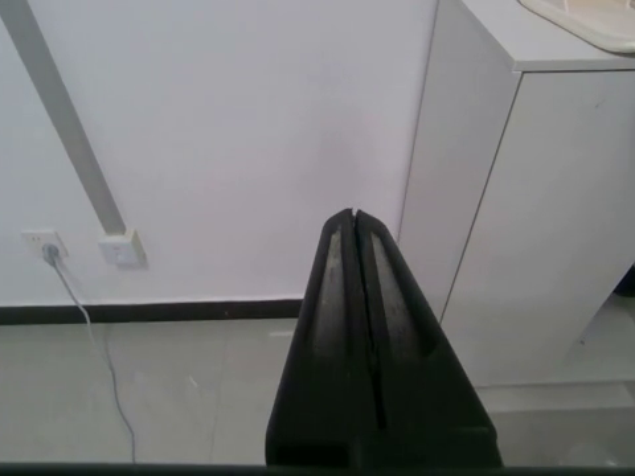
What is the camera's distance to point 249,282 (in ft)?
2.41

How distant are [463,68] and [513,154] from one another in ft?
0.34

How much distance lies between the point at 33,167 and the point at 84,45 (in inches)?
7.55

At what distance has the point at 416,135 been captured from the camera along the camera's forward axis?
0.54 meters

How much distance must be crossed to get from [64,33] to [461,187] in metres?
0.44

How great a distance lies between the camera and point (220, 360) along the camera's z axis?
74.4cm

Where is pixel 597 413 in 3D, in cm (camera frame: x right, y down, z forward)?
(46.8, 29.4, 70.5)

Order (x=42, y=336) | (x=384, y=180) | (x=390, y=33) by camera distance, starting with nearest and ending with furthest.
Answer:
1. (x=390, y=33)
2. (x=384, y=180)
3. (x=42, y=336)

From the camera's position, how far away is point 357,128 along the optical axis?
1.786 feet

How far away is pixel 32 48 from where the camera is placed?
0.45 m

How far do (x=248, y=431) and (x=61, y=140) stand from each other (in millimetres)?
495

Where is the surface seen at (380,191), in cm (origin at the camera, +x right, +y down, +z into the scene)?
(8.9, -6.7, 61.2)

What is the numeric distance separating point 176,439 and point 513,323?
1.732ft

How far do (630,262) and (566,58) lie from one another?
26.4 centimetres

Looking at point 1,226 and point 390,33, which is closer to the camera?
point 390,33

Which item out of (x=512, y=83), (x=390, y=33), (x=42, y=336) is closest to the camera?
(x=512, y=83)

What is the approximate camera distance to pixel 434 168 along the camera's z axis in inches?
18.79

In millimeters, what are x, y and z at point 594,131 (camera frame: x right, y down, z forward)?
(204, -78, 314)

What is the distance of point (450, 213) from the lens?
43.5cm

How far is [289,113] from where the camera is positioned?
0.53 m

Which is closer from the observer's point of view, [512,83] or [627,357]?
[512,83]

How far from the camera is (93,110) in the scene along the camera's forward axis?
508 millimetres

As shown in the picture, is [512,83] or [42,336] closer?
[512,83]
